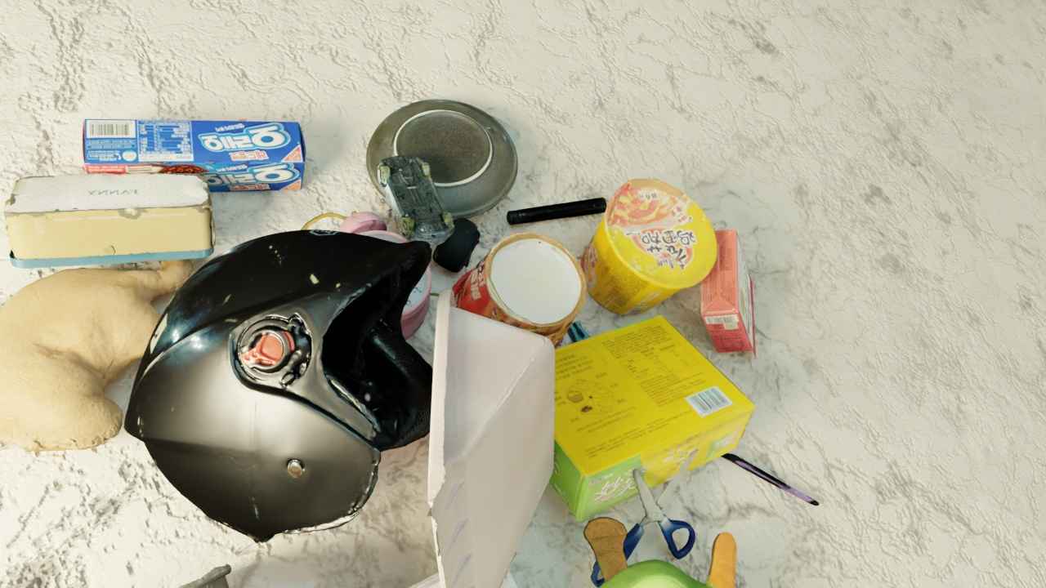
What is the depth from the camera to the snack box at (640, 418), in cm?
76.3
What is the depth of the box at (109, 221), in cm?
69.8
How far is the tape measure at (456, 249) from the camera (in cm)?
82.5
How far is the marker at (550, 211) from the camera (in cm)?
91.3
